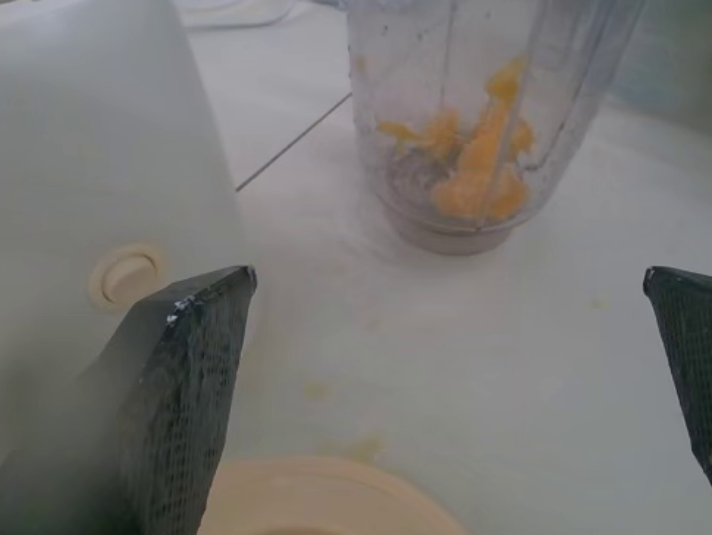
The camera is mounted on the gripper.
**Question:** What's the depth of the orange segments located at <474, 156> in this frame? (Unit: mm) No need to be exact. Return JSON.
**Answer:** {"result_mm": 234}

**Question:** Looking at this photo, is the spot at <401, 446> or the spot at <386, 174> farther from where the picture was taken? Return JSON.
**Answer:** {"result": "spot at <386, 174>"}

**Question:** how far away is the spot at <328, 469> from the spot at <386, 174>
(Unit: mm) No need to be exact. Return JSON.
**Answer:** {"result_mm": 130}

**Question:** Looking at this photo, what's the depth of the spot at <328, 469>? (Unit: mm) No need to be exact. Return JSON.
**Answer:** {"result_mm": 196}

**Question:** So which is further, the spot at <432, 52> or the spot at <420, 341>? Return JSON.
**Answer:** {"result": "spot at <420, 341>"}

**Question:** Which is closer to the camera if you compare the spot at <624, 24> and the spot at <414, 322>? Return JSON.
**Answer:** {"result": "spot at <624, 24>"}

